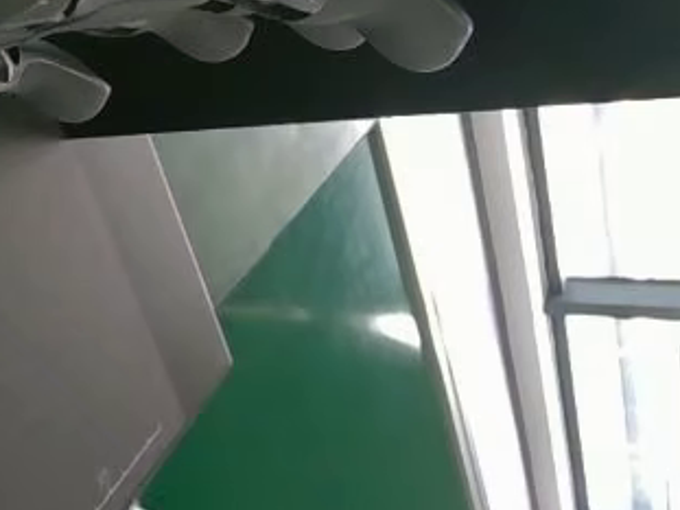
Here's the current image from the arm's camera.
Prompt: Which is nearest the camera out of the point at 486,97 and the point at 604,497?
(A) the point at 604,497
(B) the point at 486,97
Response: B

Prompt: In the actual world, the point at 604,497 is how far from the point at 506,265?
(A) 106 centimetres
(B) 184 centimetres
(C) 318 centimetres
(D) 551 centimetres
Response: A

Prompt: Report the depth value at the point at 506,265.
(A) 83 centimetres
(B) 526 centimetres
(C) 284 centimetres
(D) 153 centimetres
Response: C

